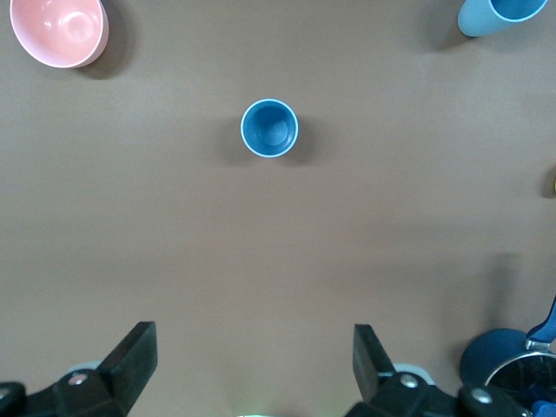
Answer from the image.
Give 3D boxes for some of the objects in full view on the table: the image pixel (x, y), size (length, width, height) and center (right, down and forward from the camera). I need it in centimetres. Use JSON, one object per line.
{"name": "blue cup", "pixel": [269, 128], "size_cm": [8.1, 8.1, 8.7], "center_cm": [-1.1, -12.1, 52.1]}

